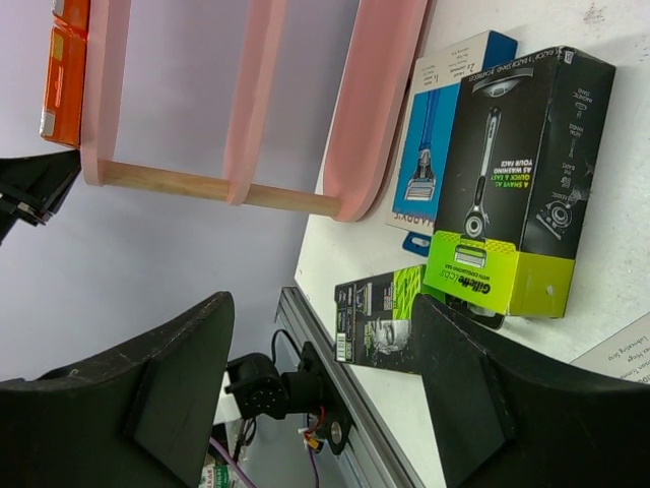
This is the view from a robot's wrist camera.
Before I do anything, I need to know how wide the black-and-lime pack near (529, 121) is. [millimetres]
109 mm
What's the real length of the black-and-lime pack near (529, 121), longest dimension? [millimetres]
181 mm
Could you estimate how far the black-and-lime pack near (529, 121) is from the camera? [millimetres]
272 mm
